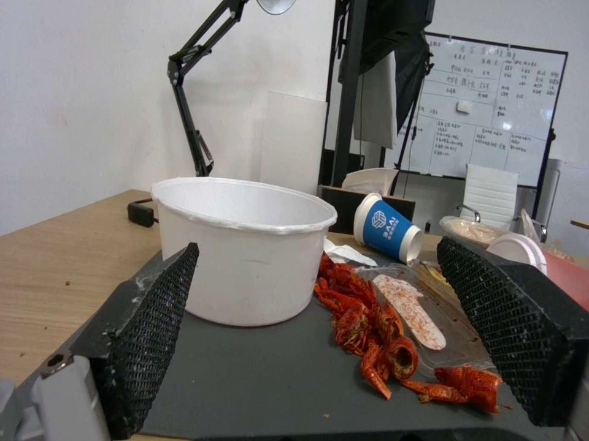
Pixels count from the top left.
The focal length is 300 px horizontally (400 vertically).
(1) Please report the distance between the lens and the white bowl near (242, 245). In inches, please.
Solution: 10.8 inches
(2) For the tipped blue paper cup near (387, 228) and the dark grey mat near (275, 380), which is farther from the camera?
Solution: the tipped blue paper cup
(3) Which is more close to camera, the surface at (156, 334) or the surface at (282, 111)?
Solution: the surface at (156, 334)
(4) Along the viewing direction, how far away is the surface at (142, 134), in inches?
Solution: 31.0 inches
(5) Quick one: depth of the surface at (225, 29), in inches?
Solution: 22.9 inches
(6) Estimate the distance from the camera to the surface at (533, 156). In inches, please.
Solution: 103.1 inches
